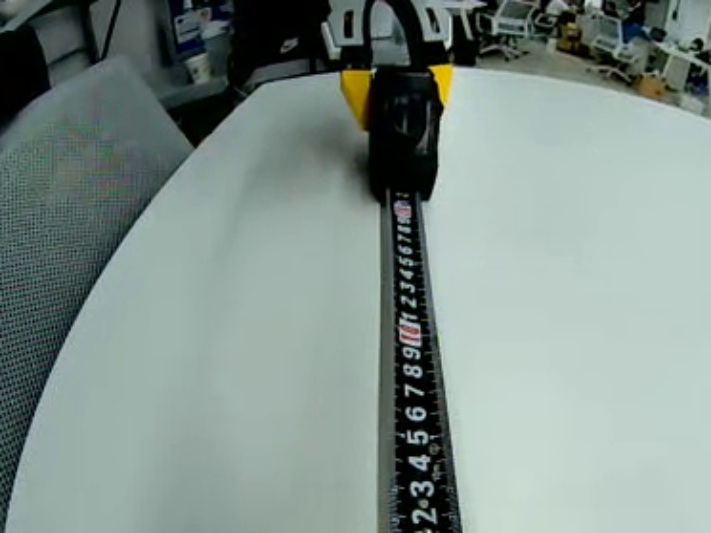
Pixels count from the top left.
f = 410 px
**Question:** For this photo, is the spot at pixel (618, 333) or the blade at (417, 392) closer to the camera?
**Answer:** blade at (417, 392)

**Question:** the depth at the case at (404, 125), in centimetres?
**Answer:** 24.9

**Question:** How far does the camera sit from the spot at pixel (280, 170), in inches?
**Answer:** 13.2

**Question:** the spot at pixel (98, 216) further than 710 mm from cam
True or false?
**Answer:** False.

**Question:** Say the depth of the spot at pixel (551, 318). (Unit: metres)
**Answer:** 0.185

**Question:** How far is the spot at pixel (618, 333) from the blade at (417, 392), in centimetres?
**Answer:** 11.4

